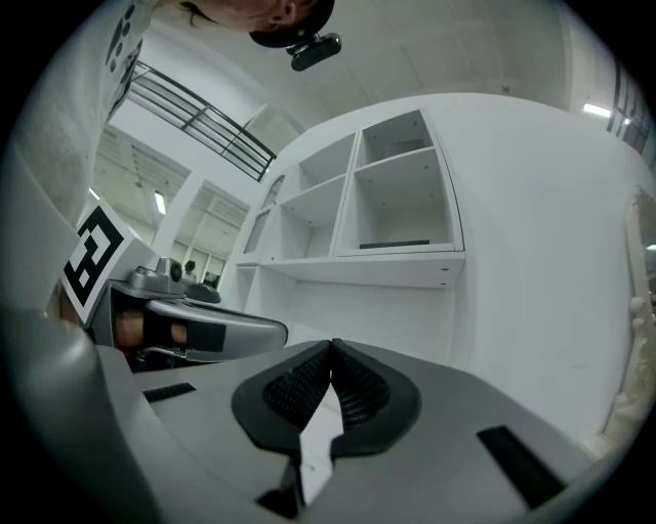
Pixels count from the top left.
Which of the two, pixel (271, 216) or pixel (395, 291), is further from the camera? Pixel (271, 216).
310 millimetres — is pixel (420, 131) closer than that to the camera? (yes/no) No.
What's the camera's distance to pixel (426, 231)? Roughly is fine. 556 millimetres.
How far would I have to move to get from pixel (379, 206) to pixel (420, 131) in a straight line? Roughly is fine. 429 millimetres.
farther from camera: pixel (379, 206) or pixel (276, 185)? Pixel (276, 185).
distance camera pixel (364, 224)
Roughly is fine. 566 millimetres.
